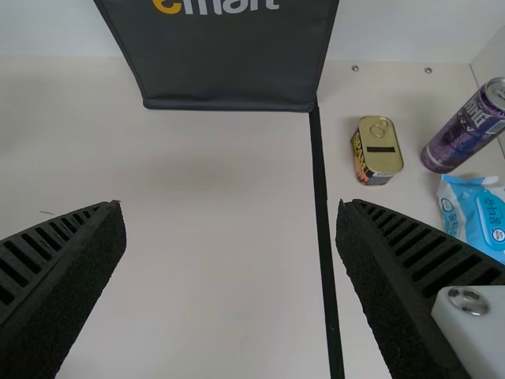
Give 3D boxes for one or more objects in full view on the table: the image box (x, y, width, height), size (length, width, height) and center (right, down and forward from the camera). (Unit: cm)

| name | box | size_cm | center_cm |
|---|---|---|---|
| gold tin can | [351, 116, 52, 70] | [10.2, 6.1, 4.7] | [18.6, -5.5, 47.9] |

